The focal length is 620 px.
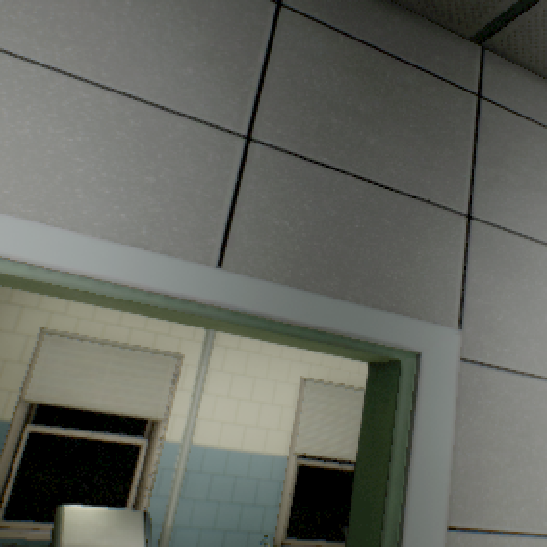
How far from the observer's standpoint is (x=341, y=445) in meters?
7.13

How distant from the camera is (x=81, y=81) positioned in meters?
1.66

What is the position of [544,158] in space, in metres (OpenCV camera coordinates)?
(1.06, -0.45, 2.24)

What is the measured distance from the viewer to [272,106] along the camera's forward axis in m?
1.85

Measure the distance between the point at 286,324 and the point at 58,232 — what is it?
0.62 meters

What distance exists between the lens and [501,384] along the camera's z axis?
199 centimetres

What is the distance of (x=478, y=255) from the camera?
204cm

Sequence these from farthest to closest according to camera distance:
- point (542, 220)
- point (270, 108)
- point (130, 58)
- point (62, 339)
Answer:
point (62, 339), point (542, 220), point (270, 108), point (130, 58)

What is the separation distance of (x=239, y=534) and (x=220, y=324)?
5.48m

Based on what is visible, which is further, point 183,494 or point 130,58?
point 183,494

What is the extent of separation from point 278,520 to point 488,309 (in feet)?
17.6

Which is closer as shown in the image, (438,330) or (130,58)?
(130,58)

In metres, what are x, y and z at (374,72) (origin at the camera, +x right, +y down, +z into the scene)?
(0.35, -0.69, 2.01)

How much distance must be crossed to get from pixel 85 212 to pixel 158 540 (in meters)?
5.47

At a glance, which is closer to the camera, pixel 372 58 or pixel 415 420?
pixel 415 420

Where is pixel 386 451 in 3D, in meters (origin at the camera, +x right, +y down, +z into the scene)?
(0.34, 0.51, 1.82)

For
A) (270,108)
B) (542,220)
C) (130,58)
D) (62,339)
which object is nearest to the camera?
(130,58)

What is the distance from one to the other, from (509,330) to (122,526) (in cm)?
476

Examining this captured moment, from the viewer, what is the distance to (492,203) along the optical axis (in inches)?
82.8

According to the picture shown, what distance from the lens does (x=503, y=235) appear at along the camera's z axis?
210 cm

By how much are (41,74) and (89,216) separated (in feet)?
1.27

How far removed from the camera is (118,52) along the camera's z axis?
171 centimetres

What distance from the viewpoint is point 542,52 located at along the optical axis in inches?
84.6
